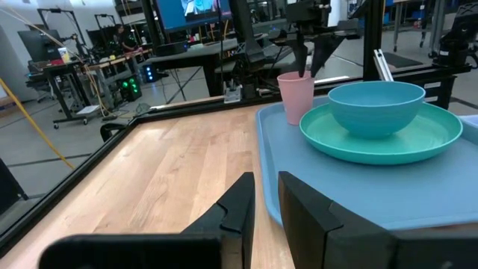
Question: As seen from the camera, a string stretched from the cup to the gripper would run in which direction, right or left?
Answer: left

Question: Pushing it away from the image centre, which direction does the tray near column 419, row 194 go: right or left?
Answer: right

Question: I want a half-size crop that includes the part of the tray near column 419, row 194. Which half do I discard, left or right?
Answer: left

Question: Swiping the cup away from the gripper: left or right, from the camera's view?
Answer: right

